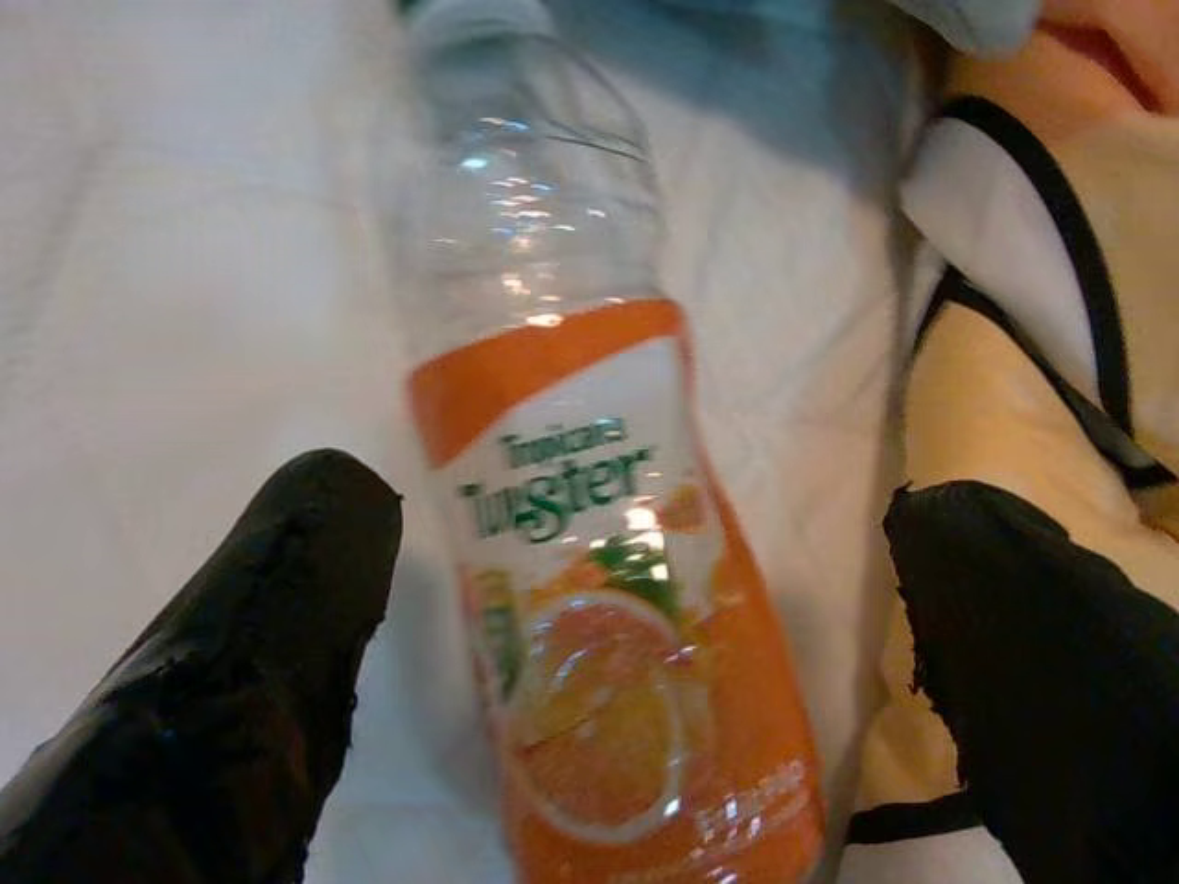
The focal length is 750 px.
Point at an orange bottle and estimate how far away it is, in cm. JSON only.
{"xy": [653, 735], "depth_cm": 11.8}
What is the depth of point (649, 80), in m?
0.18
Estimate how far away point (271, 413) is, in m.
0.15
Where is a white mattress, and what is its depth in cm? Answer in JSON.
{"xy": [198, 284], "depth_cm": 15.4}
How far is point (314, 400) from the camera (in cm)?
15.5
